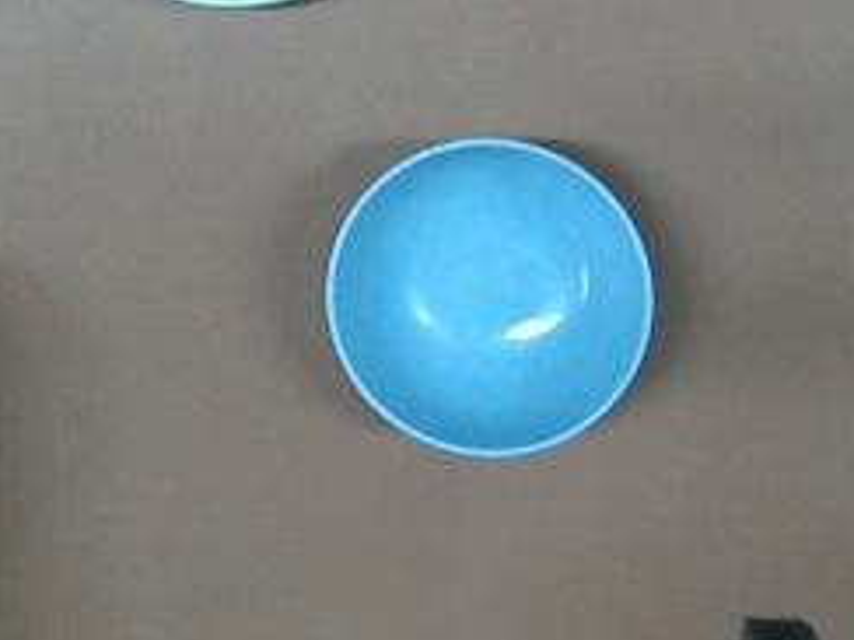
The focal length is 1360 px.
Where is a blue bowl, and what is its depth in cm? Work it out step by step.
Position in the image: (491, 302)
Opposite edges: (374, 181), (604, 411)
Span in pixels = √((604 − 374)² + (411 − 181)²) = 325 px
True span ≈ 13.8 cm
Distance from the camera = focal length × true span / span in pixels = 1360 × 13.8 / 325 = 57.7 cm
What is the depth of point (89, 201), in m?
0.626
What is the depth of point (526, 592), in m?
0.637
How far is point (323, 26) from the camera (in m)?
0.605
